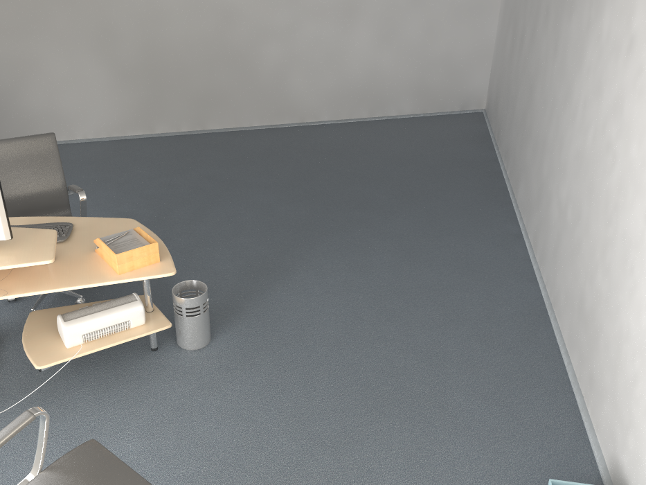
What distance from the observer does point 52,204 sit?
4.09 meters

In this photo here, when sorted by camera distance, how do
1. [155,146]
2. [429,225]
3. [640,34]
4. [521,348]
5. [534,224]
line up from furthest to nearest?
[155,146] → [429,225] → [534,224] → [521,348] → [640,34]

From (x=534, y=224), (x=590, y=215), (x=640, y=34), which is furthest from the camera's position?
(x=534, y=224)

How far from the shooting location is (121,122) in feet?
23.4

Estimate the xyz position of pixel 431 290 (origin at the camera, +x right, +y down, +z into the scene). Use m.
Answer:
(0.77, 0.34, 4.39)

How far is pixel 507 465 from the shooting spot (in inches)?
118

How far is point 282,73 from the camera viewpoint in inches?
294

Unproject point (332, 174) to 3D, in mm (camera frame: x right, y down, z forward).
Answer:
(100, -706, 6347)

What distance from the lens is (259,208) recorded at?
5.54m

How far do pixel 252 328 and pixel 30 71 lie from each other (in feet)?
14.7

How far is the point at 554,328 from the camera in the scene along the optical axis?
157 inches

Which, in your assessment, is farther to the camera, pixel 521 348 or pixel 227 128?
pixel 227 128

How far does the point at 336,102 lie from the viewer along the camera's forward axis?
7.87 meters

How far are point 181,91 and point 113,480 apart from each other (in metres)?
5.73

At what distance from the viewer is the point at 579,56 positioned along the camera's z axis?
4047 mm

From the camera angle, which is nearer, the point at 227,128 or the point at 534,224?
the point at 534,224

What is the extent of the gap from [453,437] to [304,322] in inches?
49.1

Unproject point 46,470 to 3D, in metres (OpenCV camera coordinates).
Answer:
(-1.00, 0.82, 2.20)

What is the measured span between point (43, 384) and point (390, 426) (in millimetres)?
1801

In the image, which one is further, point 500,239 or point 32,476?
point 500,239

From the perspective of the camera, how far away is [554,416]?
3303mm

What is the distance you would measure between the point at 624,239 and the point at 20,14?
6132 millimetres

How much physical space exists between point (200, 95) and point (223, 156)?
3.35 ft
